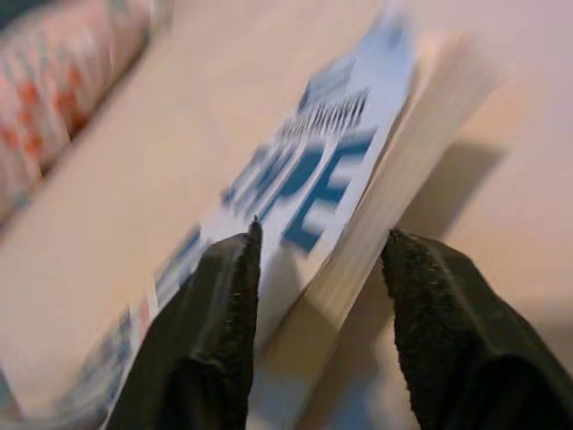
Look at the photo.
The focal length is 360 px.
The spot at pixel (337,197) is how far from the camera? I'd estimate 10.5 cm.
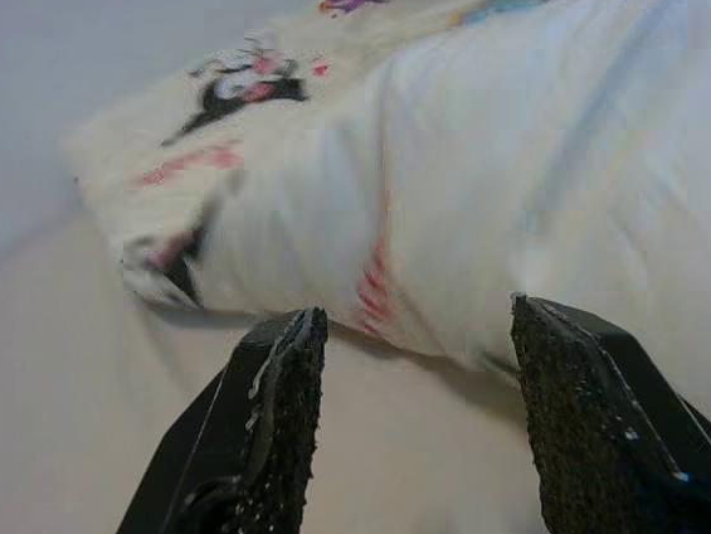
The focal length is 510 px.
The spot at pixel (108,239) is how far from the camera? I'd estimate 60.6 cm.
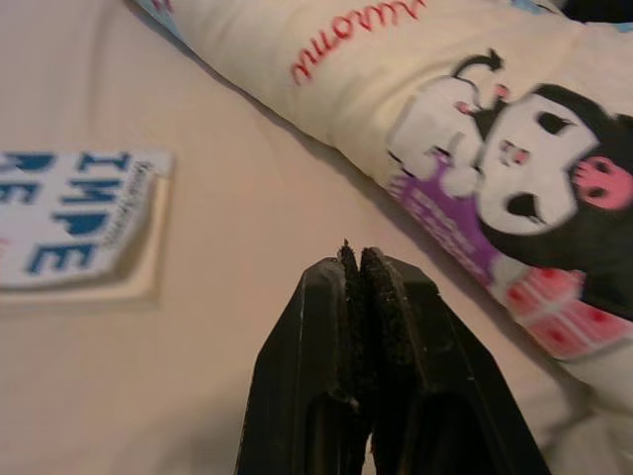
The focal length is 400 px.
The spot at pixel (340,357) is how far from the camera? I'd estimate 6.4 cm.
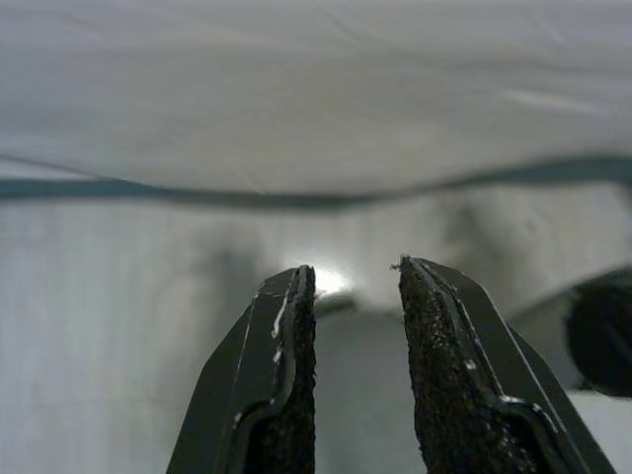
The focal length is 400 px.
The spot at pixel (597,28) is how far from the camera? I'd estimate 21.2 cm.
